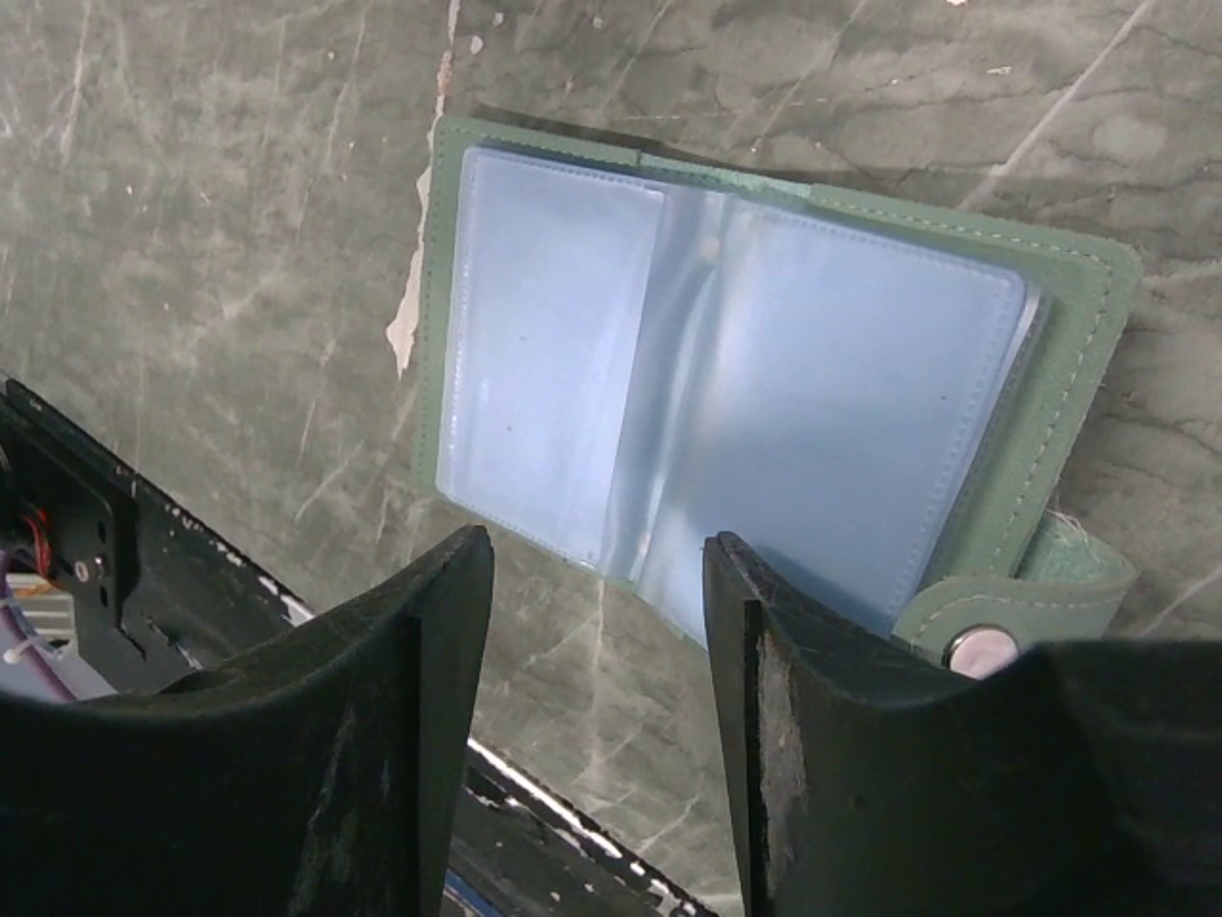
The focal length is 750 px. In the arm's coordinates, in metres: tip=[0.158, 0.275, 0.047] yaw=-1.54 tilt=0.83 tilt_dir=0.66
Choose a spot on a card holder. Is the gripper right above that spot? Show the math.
Card holder: pixel (726, 383)
Going straight down, the gripper lands at: (680, 501)
Gap right in the picture ≈ 0.010 m
Gap up in the picture ≈ 0.028 m
Picture right, in the arm's axes = (cos(yaw), sin(yaw)) = (cos(-1.54), sin(-1.54)) = (0.031, -1.000)
Picture up, in the arm's axes = (-sin(yaw), cos(yaw)) = (1.000, 0.031)
Move = gap right · picture right + gap up · picture up = 0.010 · (0.031, -1.000) + 0.028 · (1.000, 0.031) = (0.028, -0.009) m
Target = tip + move = (0.158, 0.275) + (0.028, -0.009) = (0.186, 0.266) m
Distance to move = √(0.028² + (-0.009)²) = 0.029 m
Lined up (within 0.02 m)? 0.029 ≥ 0.02, so no
